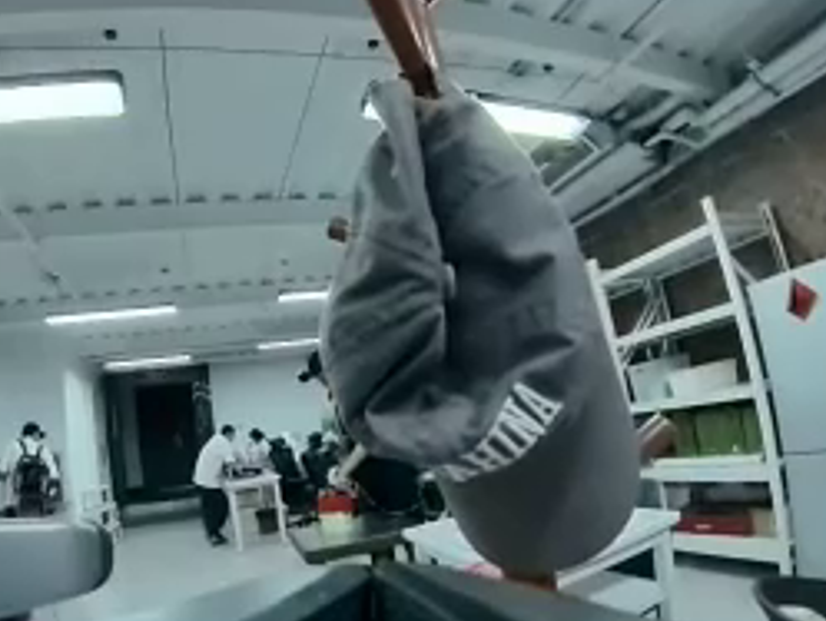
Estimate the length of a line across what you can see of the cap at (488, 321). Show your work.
Real span ≈ 12.4 cm
Opposite edges: (326, 374), (588, 289)
Span in pixels = √((588 − 326)² + (374 − 289)²) = 275 px
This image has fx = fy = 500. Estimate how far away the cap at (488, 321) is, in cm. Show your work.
Distance from the camera = focal length × real span / span in pixels = 500 × 12.4 / 275 = 22.5 cm
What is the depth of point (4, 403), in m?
4.33
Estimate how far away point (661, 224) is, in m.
3.01
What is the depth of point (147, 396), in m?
5.13
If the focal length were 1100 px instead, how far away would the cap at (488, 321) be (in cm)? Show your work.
Distance from the camera = focal length × real span / span in pixels = 1100 × 12.4 / 275 = 49.6 cm
